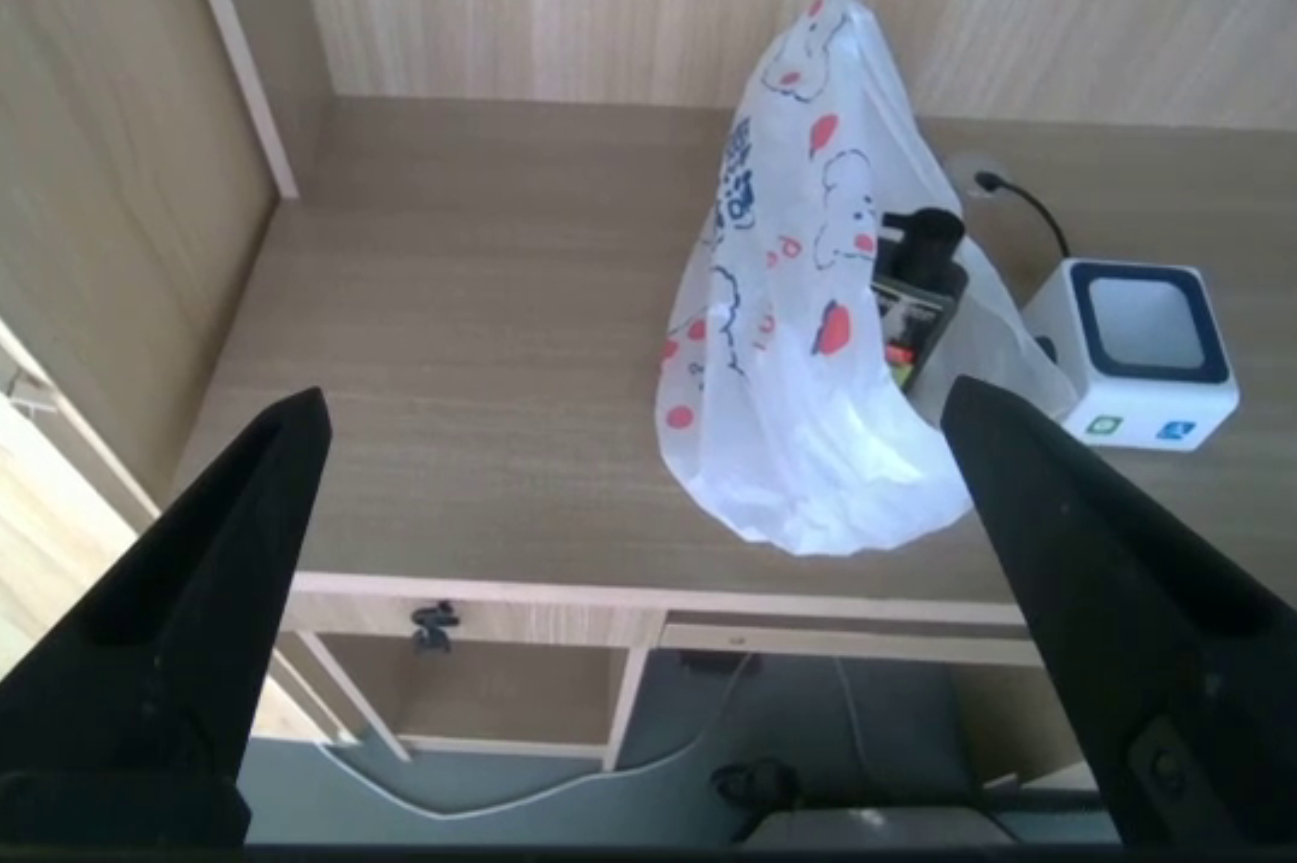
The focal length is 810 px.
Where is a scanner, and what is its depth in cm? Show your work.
Location: (1143, 353)
Edges: (1100, 260), (1164, 450)
Size in the image = √((1164 − 1100)² + (450 − 260)²) = 200 px
Physical size ≈ 13.1 cm
Depth = focal length × physical size ÷ size in the image = 810 × 13.1 ÷ 200 = 53.1 cm
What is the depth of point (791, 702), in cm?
112.7
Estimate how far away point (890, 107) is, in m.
0.549
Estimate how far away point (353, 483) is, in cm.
50.4
